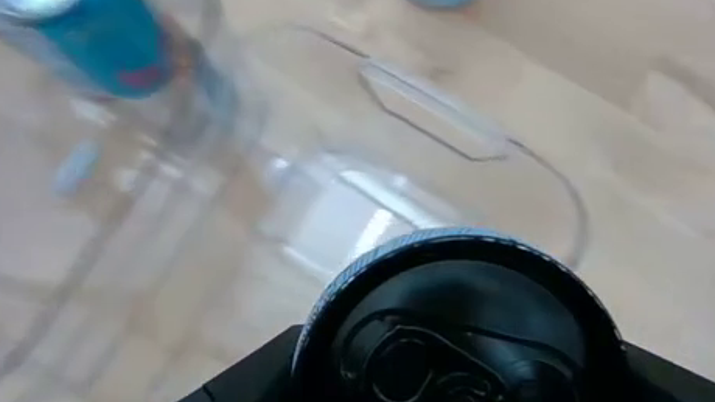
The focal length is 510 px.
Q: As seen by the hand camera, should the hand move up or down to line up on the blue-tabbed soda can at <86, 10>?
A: Up
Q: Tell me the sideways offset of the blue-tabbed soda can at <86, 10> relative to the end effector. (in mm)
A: Left: 132 millimetres
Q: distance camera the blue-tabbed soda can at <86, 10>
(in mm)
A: 191 millimetres
